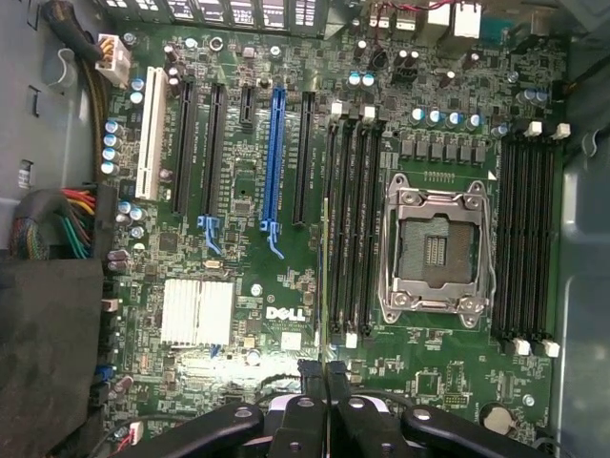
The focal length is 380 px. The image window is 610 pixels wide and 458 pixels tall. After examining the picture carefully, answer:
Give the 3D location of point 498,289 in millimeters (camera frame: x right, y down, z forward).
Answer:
(135, 39, 260)

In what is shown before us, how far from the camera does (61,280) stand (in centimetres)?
18.6

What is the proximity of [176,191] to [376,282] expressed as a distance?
148 millimetres

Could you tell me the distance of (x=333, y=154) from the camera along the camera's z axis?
25.9 centimetres

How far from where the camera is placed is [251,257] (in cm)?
25.6

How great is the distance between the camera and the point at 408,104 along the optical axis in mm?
265

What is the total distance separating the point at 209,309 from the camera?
245mm

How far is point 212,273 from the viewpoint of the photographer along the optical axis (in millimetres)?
254

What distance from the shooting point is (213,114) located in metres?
0.255

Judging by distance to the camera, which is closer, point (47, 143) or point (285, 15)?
point (47, 143)

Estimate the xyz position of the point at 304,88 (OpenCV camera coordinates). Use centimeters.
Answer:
(0.0, -10.1, 26.2)

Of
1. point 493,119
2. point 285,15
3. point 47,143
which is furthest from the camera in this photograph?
point 493,119

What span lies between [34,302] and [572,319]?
0.317 metres

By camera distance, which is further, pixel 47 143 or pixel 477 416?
pixel 477 416

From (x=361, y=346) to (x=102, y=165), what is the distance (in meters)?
0.212

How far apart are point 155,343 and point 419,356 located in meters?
0.180

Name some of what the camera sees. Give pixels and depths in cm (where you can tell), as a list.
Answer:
- empty processor socket (434, 249): 25.9 cm
- ram (324, 276)

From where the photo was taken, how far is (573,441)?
246 millimetres
